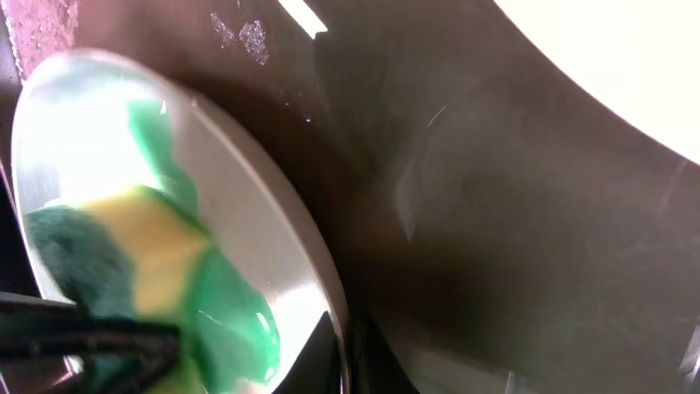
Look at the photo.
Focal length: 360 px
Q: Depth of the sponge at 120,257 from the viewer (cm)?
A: Depth: 11.0 centimetres.
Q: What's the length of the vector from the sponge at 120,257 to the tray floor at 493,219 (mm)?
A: Close to 109 millimetres.
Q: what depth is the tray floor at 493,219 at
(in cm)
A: The tray floor at 493,219 sits about 7.7 centimetres away.
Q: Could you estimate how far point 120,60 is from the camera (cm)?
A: Close to 13.1 centimetres.
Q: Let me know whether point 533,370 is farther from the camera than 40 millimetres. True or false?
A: true
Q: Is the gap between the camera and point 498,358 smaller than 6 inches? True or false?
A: true
